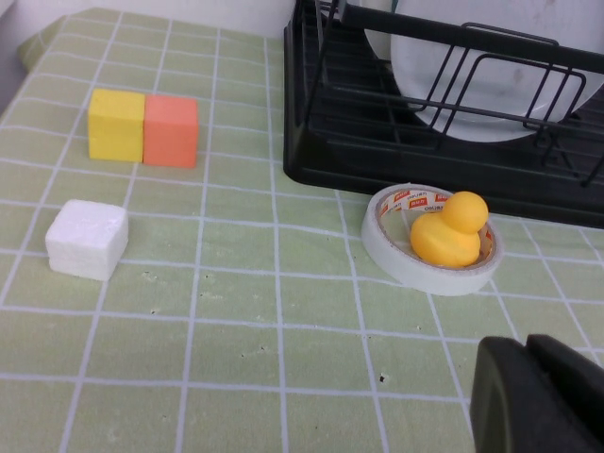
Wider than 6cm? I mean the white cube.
nope
